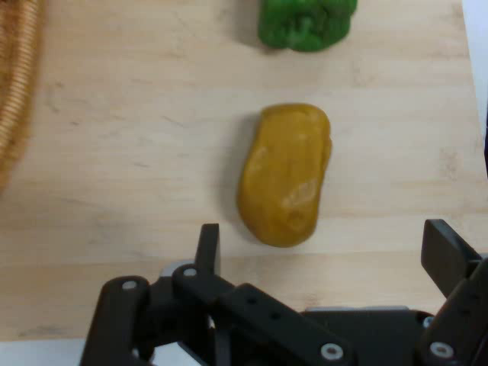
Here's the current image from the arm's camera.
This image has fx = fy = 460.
Width across the potato, please. Round it. -> 5 centimetres.
Actual length of the potato, please. Round it. -> 9 centimetres.
what depth is the potato at
Round it. -> 28 centimetres.
